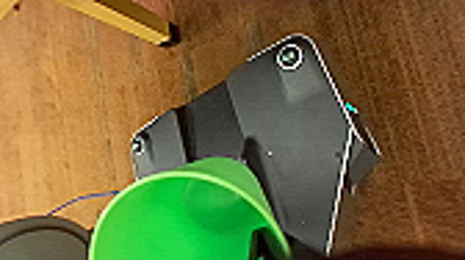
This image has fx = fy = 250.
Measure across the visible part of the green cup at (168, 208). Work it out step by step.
Physical size ≈ 9.2 cm
Endpoints: (106, 208), (269, 208)
Size in the image = 269 - 106 = 163 px
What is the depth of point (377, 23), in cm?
70.2
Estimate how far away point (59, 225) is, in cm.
26.1
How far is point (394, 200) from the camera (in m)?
0.701
